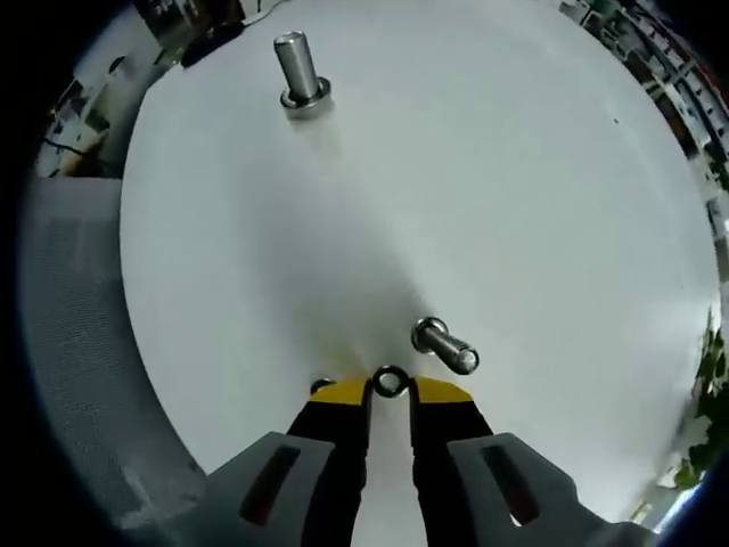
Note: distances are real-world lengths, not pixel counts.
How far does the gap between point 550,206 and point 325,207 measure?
14.9cm

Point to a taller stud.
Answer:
[300,71]

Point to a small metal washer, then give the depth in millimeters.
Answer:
(391, 380), 121 millimeters

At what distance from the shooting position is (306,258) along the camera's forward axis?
0.129 meters

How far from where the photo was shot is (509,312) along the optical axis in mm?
124

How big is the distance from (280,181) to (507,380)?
0.606ft

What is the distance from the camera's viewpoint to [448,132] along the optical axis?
0.137m

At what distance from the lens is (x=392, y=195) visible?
5.22 inches

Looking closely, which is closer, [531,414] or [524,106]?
[531,414]

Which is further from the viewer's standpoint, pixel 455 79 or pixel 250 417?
pixel 455 79

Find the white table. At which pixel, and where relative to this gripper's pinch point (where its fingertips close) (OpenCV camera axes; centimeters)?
(513, 171), offset (7.8, -12.4, 0.6)

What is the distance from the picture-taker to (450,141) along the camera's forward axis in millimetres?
137

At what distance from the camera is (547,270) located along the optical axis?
0.127 metres

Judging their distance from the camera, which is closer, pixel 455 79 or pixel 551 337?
pixel 551 337

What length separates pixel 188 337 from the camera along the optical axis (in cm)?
12.5

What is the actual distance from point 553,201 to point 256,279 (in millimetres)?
201

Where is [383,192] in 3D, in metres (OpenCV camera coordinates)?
(0.002, -0.046, 0.133)

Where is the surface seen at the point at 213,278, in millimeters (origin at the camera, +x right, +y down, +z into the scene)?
(-107, 3, 129)

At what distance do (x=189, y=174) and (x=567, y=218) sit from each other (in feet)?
0.956

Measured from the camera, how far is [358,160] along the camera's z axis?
5.33 inches

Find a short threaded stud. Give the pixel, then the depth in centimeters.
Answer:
[444, 345], 7.9 centimeters
